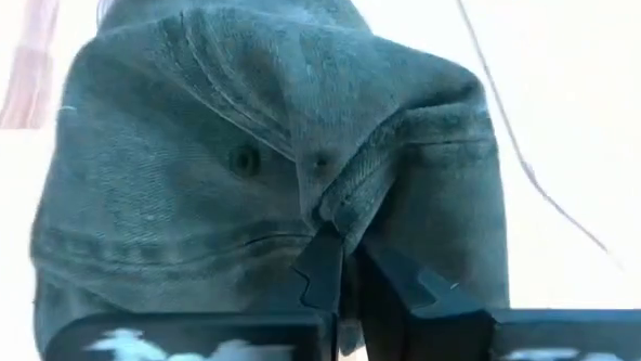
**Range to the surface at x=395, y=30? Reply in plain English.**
Maybe 198 millimetres.

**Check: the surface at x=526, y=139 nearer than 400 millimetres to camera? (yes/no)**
yes

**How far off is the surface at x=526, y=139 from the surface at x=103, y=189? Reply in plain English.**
Close to 196 millimetres.

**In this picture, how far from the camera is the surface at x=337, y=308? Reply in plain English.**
61 millimetres.

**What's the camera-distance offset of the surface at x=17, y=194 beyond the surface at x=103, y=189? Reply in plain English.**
Around 78 millimetres deeper.

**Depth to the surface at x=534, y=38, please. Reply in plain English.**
Roughly 192 millimetres.

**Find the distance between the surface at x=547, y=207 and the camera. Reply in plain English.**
That's 180 millimetres.

